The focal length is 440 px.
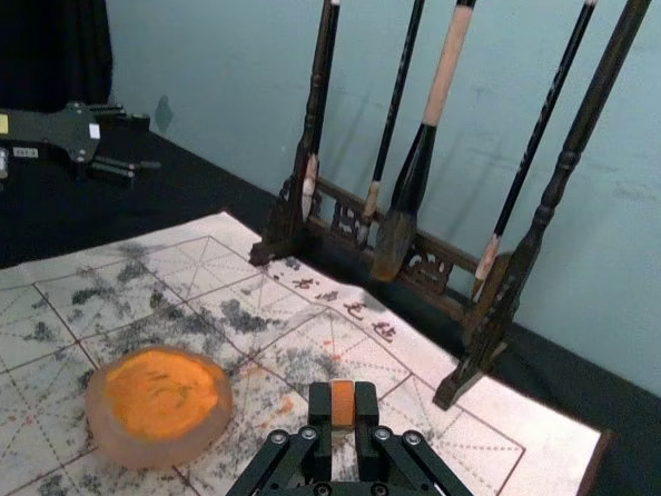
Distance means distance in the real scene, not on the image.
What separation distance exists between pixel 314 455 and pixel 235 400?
8.24 inches

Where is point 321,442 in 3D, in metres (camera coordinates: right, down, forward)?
(-0.003, 0.060, 0.134)

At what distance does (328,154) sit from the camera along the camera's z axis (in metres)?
0.594

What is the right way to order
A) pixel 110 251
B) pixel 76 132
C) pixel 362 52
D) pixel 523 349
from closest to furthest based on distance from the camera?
pixel 76 132 < pixel 523 349 < pixel 110 251 < pixel 362 52

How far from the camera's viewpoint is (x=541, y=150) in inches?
16.60

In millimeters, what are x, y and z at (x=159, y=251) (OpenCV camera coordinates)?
(-190, 4, 483)

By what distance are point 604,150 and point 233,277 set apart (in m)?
0.371

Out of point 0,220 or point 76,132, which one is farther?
point 0,220

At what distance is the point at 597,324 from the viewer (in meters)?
0.425

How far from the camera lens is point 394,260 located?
0.383 metres

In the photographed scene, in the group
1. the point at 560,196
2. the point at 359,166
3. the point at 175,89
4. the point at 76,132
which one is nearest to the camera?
the point at 560,196

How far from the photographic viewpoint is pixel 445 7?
45.2cm

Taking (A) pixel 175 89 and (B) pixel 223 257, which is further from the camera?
(A) pixel 175 89

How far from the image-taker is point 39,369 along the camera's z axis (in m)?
0.316

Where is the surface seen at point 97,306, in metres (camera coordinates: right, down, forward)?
(-0.210, 0.053, 0.387)

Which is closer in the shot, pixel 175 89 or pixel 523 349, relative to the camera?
pixel 523 349

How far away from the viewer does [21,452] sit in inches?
10.20

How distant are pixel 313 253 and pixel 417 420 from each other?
9.98 inches

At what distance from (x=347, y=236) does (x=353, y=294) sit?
0.060 m

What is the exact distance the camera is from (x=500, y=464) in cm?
30.8

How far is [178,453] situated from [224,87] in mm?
585

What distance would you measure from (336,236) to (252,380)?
0.178 meters

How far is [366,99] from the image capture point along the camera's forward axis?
0.538 m
